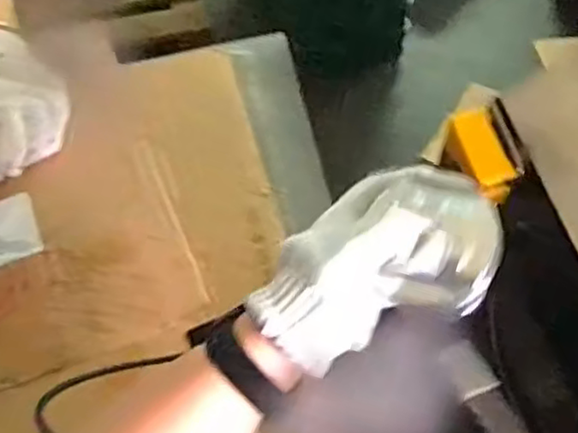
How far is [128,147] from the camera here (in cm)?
68.0

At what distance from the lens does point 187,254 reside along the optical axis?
632 mm

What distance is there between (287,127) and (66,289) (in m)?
0.272

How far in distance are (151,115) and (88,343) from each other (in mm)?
241

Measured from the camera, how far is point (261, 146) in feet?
2.293

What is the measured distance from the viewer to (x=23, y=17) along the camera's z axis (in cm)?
162.1

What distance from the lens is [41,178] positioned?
2.274 ft

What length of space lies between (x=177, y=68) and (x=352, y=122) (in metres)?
0.990

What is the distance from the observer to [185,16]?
1.800 metres

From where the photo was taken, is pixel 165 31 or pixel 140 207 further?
pixel 165 31

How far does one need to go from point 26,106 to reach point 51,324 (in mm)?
220

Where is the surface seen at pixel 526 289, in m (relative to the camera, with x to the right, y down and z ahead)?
(0.260, 0.080, 0.710)

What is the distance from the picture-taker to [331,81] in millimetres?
1577

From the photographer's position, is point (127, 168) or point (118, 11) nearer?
point (127, 168)

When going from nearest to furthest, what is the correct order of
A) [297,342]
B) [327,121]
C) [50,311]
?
1. [297,342]
2. [50,311]
3. [327,121]

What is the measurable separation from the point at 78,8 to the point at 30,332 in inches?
50.08

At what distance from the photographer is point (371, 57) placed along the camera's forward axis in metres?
1.646

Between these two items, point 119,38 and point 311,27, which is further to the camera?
point 119,38

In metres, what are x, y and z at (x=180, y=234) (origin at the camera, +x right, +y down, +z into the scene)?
(-0.103, 0.017, 0.639)

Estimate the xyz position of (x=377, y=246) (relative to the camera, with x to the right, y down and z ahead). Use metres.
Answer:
(0.051, 0.017, 0.383)

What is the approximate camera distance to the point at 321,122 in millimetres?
1609

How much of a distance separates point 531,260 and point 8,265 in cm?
53.3

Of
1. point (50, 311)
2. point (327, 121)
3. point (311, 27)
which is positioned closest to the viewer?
point (50, 311)
